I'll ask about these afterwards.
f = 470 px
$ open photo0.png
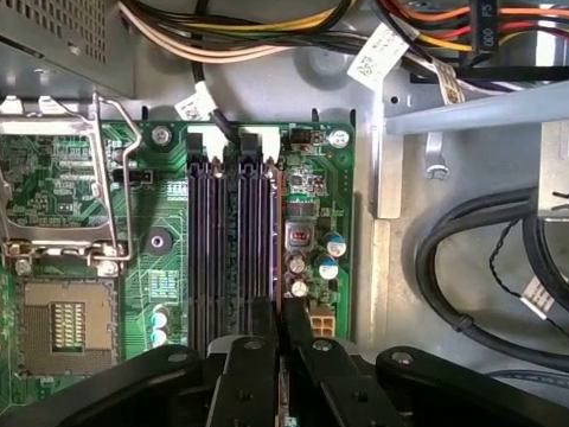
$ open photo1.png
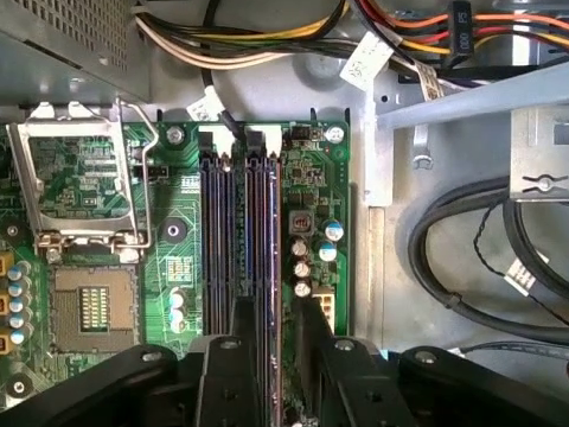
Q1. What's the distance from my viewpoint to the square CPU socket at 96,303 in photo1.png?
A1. About 21.9 cm

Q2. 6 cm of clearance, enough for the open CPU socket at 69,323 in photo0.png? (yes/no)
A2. Yes

